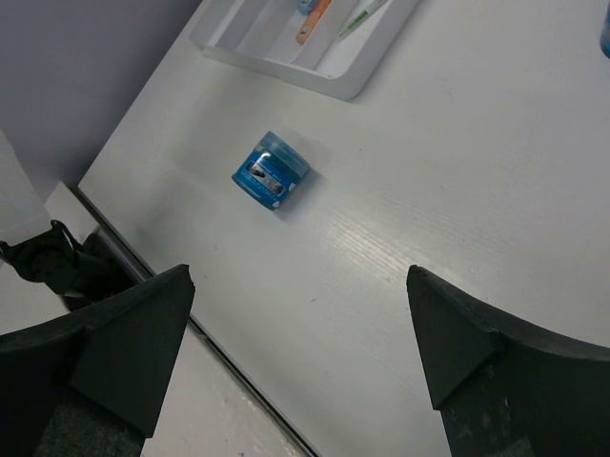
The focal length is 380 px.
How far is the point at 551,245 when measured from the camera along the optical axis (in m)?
0.311

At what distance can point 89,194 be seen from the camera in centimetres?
67.3

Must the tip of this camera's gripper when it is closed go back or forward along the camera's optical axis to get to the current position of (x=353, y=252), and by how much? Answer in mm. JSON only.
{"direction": "forward", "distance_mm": 244}

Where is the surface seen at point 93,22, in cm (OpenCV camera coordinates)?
(-38.4, -35.7, 64.7)

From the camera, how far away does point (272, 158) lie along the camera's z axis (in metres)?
0.411

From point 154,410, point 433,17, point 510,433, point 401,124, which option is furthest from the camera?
point 433,17

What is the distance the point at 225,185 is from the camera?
516 mm

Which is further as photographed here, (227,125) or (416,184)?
(227,125)

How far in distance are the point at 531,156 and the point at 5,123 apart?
78.2 centimetres

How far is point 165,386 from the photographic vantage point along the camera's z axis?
124 millimetres

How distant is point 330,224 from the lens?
41.8 cm

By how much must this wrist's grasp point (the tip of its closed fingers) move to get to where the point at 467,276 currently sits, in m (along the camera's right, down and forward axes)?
(0.144, 0.026, 0.185)

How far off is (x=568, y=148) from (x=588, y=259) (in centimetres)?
10.2

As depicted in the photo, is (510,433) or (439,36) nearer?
(510,433)

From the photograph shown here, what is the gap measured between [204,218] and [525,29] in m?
0.438

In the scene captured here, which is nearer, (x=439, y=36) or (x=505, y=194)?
(x=505, y=194)

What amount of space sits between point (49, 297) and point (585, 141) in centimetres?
76.5

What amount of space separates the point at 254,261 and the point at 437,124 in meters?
0.257

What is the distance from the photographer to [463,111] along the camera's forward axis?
1.272 ft

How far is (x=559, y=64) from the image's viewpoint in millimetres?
357

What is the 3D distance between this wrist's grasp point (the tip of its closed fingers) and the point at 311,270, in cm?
26.2

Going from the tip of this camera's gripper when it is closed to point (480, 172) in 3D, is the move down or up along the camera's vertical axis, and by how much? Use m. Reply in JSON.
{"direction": "up", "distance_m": 0.070}

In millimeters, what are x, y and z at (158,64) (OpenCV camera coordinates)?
(-316, -330, 757)

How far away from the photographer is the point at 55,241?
1.494 ft

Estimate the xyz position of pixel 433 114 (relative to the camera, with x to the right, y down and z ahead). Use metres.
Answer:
(0.129, -0.120, 0.403)

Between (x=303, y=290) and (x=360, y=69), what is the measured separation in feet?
0.872

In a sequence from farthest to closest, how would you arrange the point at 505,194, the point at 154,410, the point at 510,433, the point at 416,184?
the point at 416,184 → the point at 505,194 → the point at 154,410 → the point at 510,433
